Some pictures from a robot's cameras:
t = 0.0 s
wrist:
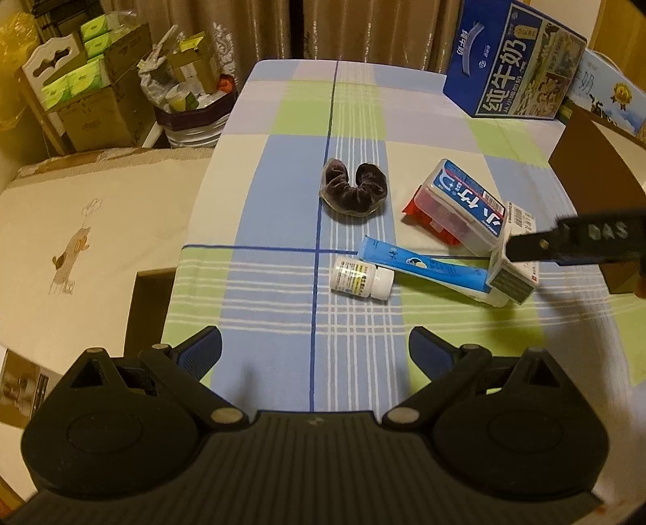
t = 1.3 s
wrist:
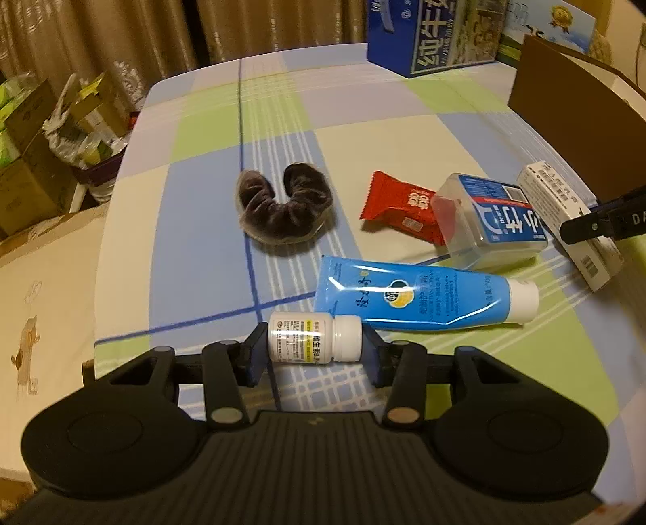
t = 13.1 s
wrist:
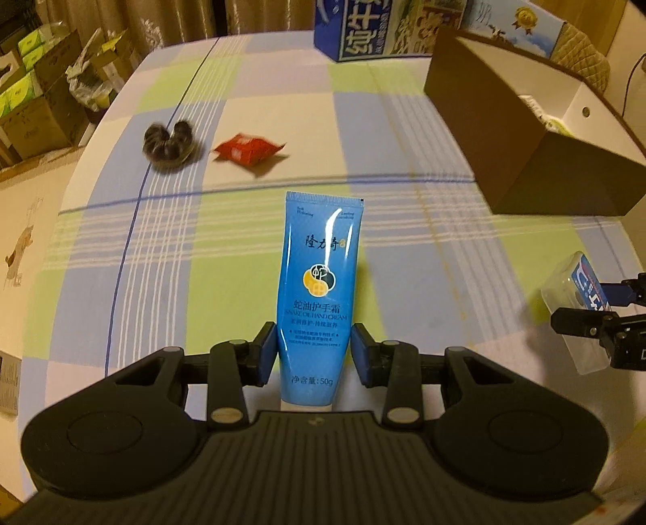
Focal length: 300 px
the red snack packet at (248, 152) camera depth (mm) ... 271
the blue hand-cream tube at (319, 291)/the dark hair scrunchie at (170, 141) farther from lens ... dark hair scrunchie
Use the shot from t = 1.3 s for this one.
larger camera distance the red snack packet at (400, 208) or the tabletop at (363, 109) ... tabletop
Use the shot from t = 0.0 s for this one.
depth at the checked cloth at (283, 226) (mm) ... 278
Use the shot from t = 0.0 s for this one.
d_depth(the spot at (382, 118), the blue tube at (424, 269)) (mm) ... 153
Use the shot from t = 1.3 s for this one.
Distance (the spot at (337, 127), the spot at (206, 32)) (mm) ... 1177
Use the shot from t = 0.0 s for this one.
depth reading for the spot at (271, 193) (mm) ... 299
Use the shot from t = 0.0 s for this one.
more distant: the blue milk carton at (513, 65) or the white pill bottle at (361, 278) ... blue milk carton
